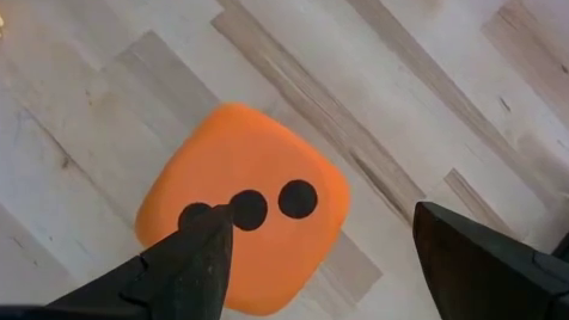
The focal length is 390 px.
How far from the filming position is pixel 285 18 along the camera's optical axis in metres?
0.261

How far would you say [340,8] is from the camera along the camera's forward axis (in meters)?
0.267

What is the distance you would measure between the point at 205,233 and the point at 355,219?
0.184 metres

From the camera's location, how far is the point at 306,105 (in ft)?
0.847

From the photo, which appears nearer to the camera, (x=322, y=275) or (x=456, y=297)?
(x=456, y=297)

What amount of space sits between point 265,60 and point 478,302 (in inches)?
8.25

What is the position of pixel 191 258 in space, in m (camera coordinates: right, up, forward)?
(-0.017, -0.018, 0.074)

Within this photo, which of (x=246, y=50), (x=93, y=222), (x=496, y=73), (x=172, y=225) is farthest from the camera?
(x=496, y=73)

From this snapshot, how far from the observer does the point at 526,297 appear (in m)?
0.063

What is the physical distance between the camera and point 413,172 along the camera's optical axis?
0.264 metres

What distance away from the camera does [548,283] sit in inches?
2.41

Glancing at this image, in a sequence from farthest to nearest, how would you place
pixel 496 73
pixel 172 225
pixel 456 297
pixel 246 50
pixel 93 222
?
pixel 496 73, pixel 246 50, pixel 93 222, pixel 172 225, pixel 456 297

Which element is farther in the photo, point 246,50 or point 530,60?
point 530,60

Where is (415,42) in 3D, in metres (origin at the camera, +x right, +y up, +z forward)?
(0.092, 0.083, 0.272)

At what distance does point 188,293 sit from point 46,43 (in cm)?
23.1

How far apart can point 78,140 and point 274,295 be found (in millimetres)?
155

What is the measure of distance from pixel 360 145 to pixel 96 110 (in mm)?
168

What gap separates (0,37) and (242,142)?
17.8 centimetres

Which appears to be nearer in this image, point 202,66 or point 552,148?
point 202,66

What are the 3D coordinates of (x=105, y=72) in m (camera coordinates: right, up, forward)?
(-0.110, 0.054, 0.243)

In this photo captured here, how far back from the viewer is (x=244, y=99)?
0.830 ft

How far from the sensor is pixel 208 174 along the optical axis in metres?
0.167

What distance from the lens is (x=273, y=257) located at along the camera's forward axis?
0.551 feet
